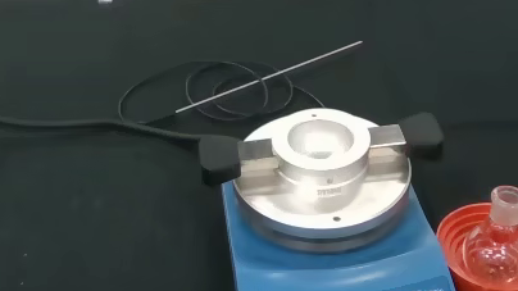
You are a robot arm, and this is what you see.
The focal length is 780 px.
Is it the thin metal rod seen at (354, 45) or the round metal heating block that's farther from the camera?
thin metal rod

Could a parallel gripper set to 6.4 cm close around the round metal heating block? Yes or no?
No

